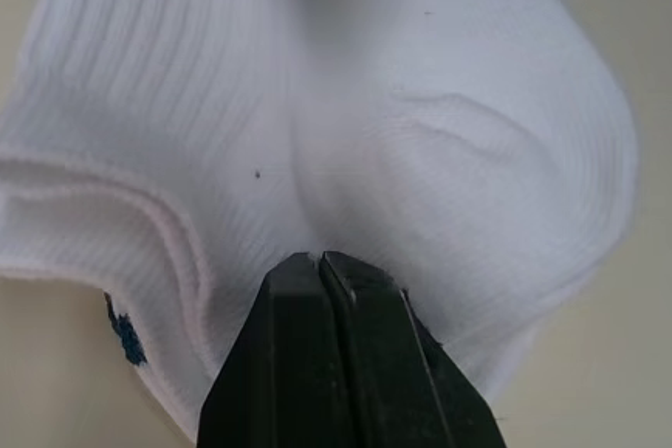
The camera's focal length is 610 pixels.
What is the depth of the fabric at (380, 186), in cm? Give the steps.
True size ≈ 9.3 cm
Edge pixels: (20, 52), (595, 266)
Size in the image = √((595 - 20)² + (266 - 52)²) = 614 px
Distance = focal length × true size / size in the image = 610 × 9.3 / 614 = 9.2 cm
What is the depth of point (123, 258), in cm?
8.7
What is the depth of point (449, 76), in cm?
9.9
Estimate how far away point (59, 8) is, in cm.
9.4
